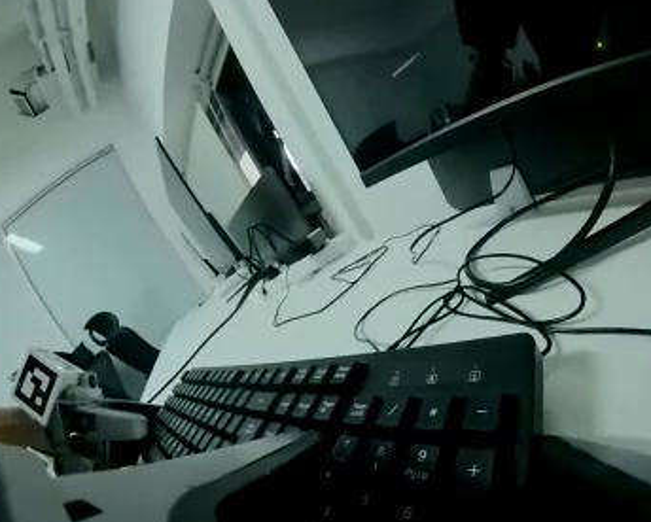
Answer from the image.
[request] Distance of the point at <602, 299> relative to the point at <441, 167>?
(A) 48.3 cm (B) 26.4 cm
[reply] (B)
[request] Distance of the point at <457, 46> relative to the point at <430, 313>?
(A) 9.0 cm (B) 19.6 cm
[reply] (B)
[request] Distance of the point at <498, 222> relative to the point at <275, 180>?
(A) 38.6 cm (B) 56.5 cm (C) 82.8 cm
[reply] (B)
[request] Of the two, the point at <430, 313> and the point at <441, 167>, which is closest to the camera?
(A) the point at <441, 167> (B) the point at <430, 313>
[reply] (B)
